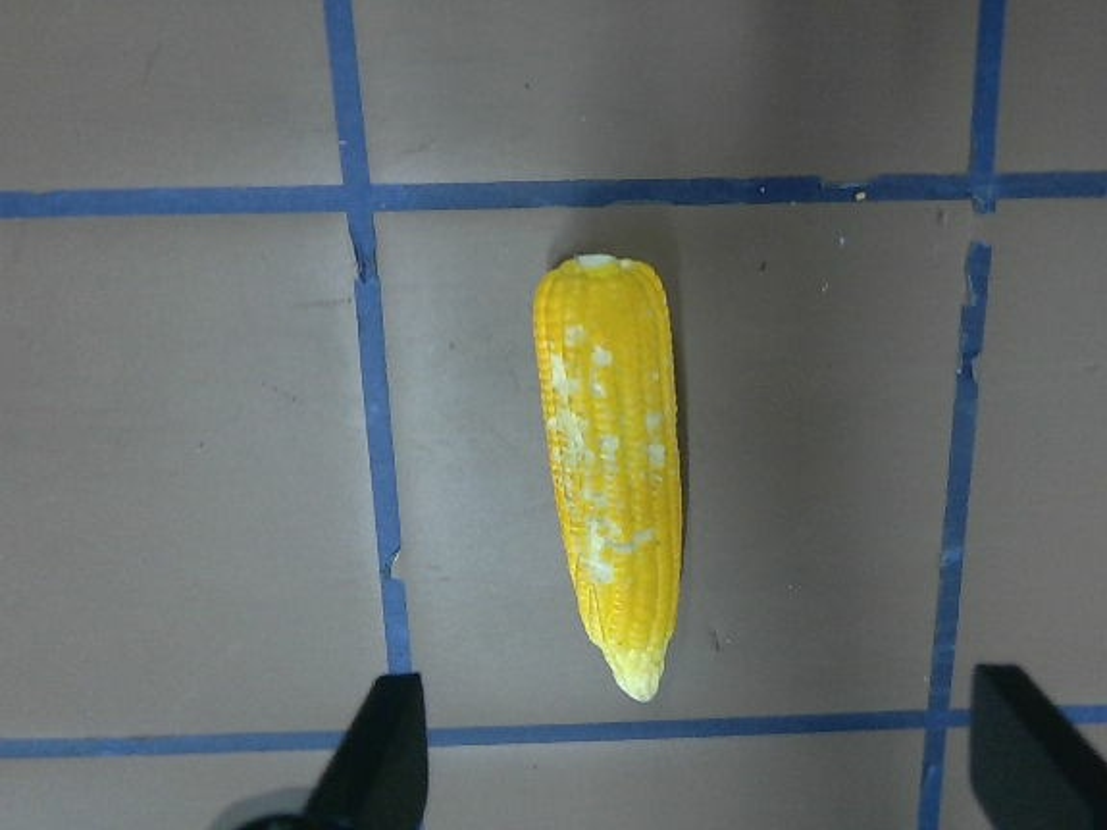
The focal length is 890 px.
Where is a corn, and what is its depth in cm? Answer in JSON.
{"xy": [601, 309], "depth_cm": 30.7}
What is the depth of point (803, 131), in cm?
33.6
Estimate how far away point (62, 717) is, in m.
0.394
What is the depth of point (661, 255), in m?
0.348
